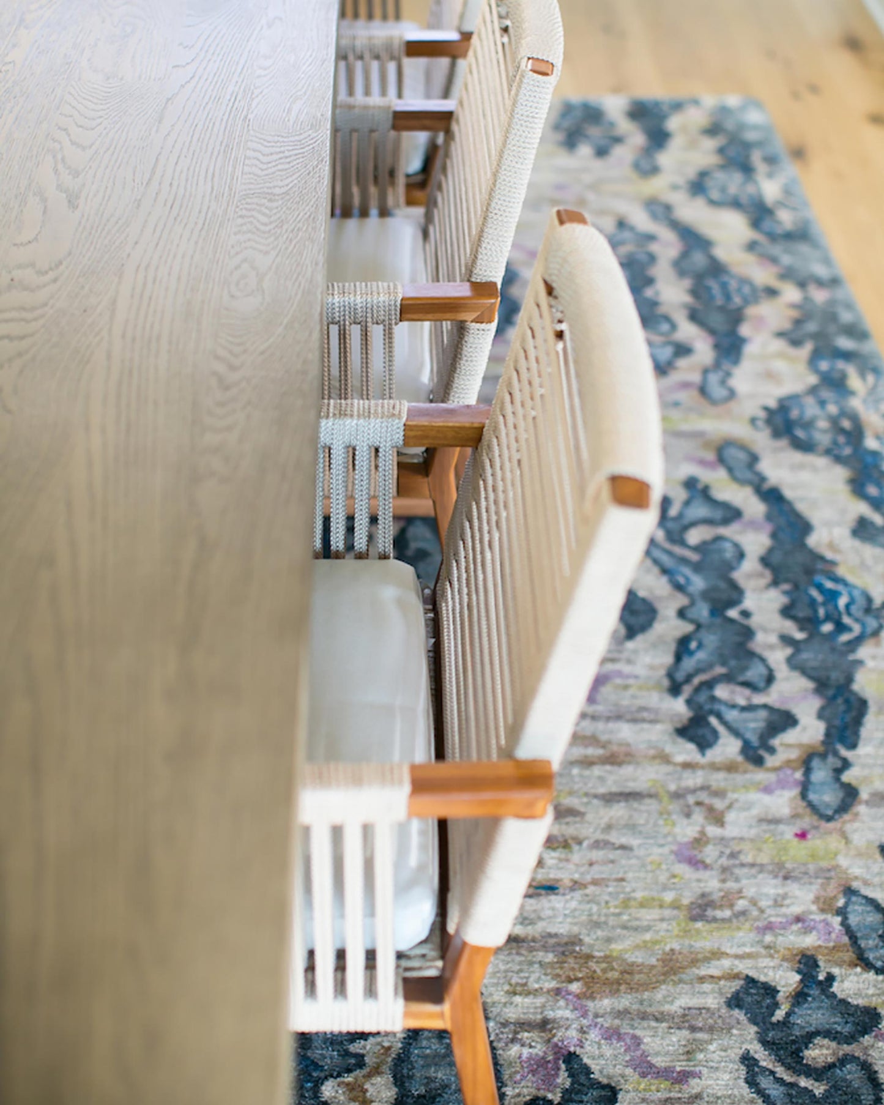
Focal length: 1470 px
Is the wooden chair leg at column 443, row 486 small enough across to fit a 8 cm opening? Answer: yes
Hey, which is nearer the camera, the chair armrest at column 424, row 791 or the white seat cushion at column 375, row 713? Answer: the chair armrest
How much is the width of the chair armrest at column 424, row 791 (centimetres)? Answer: 5 cm
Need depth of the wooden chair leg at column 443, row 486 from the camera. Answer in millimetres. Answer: 1937 mm
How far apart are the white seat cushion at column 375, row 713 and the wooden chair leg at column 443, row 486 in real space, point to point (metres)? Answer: 0.46 m
